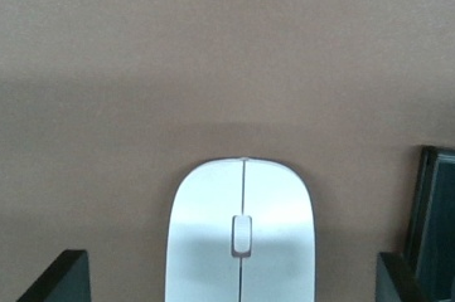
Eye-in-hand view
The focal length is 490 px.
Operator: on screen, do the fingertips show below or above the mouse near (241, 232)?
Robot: In the picture, the fingertips are below the mouse near (241, 232).
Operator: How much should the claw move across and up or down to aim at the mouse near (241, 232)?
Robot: 0.2 cm right and 1.0 cm up should do it.
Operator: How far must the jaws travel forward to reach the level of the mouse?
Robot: 1.8 cm from the fingertips.
